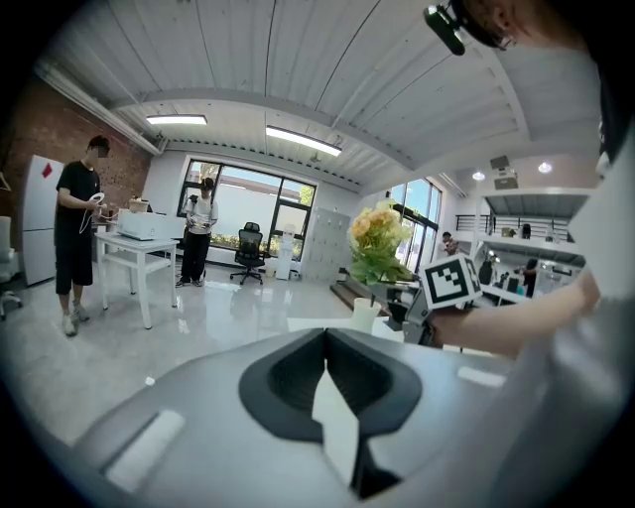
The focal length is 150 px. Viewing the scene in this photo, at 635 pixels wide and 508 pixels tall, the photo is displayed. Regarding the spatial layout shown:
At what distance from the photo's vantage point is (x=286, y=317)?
6.227ft

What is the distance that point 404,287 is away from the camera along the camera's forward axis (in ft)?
0.746

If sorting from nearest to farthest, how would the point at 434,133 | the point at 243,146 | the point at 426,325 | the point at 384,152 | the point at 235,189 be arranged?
the point at 426,325 → the point at 434,133 → the point at 384,152 → the point at 243,146 → the point at 235,189

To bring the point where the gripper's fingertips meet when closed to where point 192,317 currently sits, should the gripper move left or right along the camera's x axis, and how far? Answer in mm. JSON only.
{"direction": "left", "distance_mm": 1431}

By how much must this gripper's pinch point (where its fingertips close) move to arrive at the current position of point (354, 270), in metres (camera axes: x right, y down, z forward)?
(0.057, -0.022, 0.173)

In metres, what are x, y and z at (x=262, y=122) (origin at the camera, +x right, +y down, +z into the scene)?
(-0.991, -2.240, 1.964)

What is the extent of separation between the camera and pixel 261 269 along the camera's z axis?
11.207 ft

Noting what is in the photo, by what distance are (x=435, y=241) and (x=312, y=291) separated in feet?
16.745

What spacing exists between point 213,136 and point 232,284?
10.381 ft

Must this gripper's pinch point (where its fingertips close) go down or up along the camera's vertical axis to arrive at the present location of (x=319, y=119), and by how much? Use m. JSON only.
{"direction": "up", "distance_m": 1.902}

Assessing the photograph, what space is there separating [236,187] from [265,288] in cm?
268.1

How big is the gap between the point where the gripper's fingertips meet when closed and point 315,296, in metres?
2.808

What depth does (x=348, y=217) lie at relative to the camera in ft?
11.805

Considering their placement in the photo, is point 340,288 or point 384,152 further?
point 340,288

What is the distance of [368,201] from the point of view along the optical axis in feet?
13.767

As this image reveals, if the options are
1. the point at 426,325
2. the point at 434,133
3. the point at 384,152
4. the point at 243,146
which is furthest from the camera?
the point at 243,146

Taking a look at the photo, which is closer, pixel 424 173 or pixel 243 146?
pixel 424 173

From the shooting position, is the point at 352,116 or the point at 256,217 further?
the point at 256,217

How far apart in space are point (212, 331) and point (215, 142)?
3853 mm

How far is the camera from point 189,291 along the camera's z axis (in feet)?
5.747

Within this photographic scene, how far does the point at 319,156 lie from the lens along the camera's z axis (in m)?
2.901

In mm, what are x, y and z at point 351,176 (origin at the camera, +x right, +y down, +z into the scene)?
(795, -2010, 3559)

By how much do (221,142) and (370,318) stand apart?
13.913 ft

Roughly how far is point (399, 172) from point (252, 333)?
3.561m

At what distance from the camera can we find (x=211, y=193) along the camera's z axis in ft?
10.316

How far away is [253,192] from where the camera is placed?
348.2 cm

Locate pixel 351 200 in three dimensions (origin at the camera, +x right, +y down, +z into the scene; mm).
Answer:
(873, -1505, 4051)
